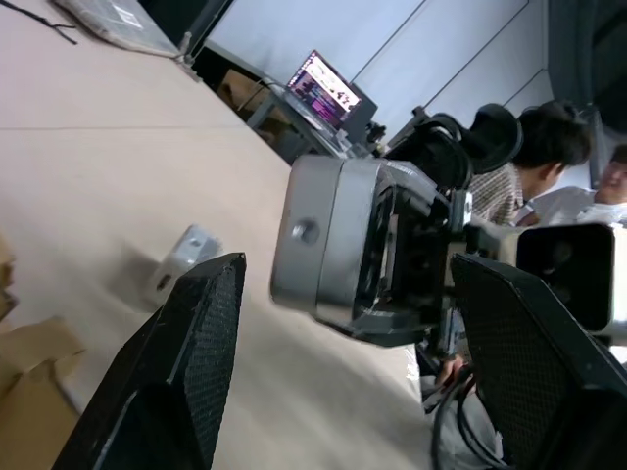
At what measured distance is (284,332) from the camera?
0.957 ft

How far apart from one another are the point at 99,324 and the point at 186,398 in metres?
0.151

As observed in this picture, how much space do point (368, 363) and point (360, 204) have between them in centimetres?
29.3

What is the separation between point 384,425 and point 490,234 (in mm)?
205

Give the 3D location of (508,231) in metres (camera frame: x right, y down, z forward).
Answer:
(0.082, -0.002, 0.163)

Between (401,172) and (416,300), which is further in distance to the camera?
(416,300)

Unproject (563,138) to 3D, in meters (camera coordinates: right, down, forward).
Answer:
(0.613, -0.243, 0.942)

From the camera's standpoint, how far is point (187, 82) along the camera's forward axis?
24.05 inches

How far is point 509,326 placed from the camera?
0.240 feet

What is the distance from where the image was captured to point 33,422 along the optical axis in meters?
0.111

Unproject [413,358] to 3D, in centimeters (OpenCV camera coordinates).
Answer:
(11.3, 14.1, 44.2)

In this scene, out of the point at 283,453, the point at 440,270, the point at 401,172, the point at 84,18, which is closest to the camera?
the point at 401,172

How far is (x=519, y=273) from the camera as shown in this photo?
79 millimetres

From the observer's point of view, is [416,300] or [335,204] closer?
[335,204]

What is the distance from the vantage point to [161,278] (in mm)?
214

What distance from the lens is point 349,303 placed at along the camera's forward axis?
9.2 centimetres

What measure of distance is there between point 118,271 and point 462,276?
0.192 m

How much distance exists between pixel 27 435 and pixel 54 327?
0.111 feet

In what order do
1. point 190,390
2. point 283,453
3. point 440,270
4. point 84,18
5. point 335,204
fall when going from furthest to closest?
1. point 84,18
2. point 283,453
3. point 440,270
4. point 335,204
5. point 190,390

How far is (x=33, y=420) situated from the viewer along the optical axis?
111 millimetres

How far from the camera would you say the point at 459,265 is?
0.318 feet

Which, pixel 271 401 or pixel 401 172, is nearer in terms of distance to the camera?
pixel 401 172
